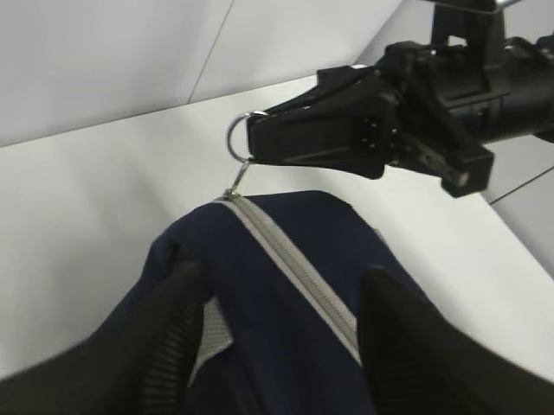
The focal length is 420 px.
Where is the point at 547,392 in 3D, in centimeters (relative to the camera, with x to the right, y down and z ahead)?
(3.9, 2.9, 6.2)

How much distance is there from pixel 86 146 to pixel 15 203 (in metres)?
0.088

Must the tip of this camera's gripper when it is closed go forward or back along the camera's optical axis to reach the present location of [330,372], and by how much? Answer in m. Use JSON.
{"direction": "forward", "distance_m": 0.038}

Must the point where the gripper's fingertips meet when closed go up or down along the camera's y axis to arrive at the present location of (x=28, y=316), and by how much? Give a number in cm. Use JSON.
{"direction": "down", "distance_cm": 5.9}

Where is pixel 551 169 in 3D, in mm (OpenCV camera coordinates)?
(411, -35, 643)

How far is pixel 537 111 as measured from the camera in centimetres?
23.3

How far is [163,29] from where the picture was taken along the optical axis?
0.384 meters

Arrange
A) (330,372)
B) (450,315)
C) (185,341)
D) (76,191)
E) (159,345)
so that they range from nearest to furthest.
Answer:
(159,345), (185,341), (330,372), (76,191), (450,315)

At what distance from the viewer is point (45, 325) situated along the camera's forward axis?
319mm

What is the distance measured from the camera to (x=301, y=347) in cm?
16.3

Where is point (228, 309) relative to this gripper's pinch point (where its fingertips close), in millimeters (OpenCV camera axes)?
(-21, 14, 48)

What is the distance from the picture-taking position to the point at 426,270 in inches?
21.64

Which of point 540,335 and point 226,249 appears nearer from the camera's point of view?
point 226,249

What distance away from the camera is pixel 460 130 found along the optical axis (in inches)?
7.60

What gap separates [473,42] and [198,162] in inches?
12.50

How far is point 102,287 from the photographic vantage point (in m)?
0.353

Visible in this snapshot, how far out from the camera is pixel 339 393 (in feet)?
0.507

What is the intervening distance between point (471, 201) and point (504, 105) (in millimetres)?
508

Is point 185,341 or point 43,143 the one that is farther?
point 43,143

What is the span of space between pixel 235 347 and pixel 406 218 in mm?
471

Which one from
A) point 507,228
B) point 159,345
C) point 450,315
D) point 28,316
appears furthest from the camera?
point 507,228

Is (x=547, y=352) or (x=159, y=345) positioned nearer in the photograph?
(x=159, y=345)

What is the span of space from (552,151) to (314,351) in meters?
0.624

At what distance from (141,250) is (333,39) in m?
0.431

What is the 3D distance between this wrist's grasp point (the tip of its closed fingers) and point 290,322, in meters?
0.052

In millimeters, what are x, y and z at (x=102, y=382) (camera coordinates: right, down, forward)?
(-25, 27, 61)

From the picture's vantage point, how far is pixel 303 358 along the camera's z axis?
0.161m
